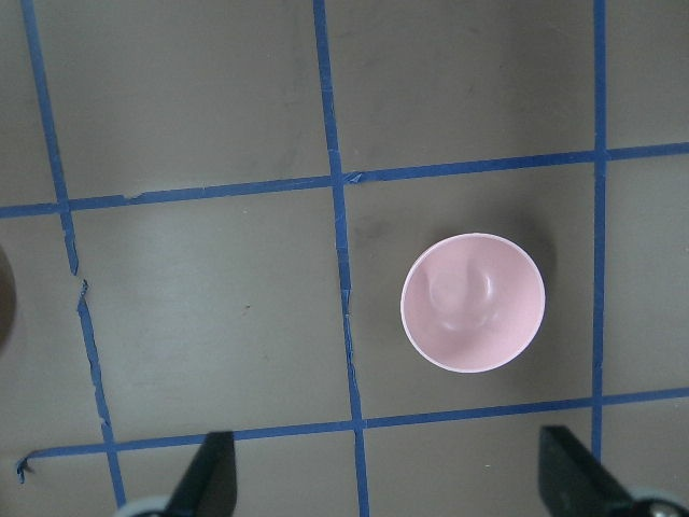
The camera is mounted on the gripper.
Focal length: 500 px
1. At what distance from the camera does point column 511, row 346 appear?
Approx. 42.8 cm.
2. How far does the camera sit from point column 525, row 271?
Approx. 41.7 cm.
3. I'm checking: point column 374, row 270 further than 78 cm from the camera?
No.
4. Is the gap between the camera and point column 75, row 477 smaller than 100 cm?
Yes.
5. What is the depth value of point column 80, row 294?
Approx. 45.8 cm.
